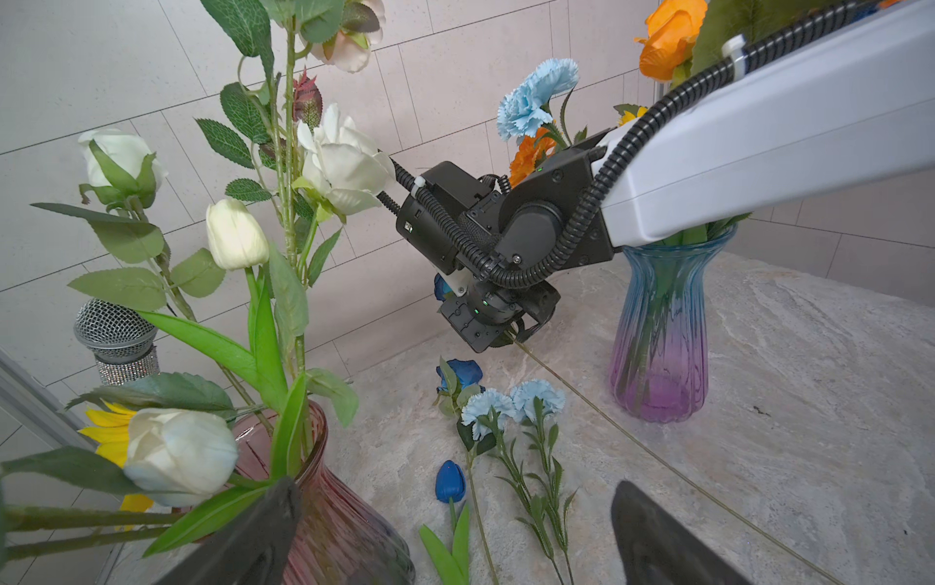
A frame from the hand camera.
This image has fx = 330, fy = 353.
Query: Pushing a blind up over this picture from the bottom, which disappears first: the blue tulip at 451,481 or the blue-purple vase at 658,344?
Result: The blue tulip
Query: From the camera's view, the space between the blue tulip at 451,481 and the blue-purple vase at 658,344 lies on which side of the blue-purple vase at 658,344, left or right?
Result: Left
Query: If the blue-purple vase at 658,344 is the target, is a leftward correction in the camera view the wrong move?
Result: Yes
